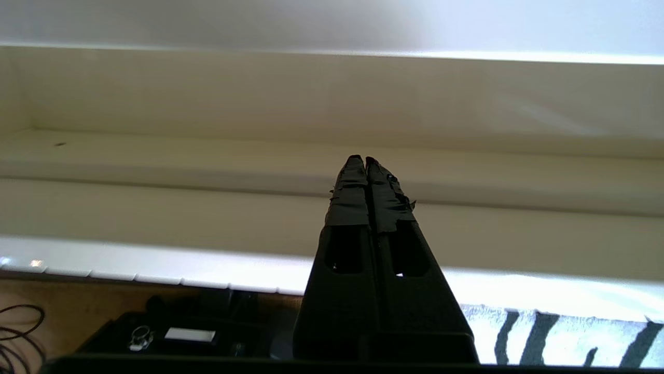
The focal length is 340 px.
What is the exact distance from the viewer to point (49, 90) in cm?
48.7

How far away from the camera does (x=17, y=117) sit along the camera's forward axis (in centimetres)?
51.2

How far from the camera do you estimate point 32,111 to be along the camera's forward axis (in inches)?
20.46

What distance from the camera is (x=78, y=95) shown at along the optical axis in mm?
490

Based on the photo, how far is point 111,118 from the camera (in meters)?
0.503

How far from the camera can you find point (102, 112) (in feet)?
1.642

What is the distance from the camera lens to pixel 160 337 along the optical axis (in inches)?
18.90
